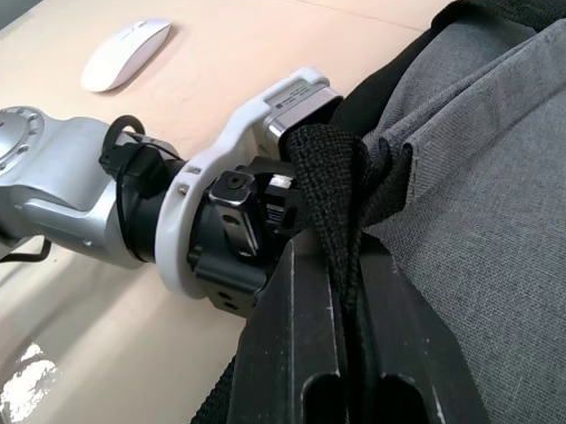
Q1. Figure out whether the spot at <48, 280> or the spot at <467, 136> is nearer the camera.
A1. It looks like the spot at <467, 136> is nearer.

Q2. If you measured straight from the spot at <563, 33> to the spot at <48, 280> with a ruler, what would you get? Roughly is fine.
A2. roughly 32 cm

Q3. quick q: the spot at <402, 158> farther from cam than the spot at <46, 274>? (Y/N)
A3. N

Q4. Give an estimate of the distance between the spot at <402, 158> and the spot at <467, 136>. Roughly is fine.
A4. Just about 3 cm.

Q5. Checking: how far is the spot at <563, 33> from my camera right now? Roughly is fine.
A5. Roughly 14 cm.

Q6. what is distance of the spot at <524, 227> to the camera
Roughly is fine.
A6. Its depth is about 11 cm.

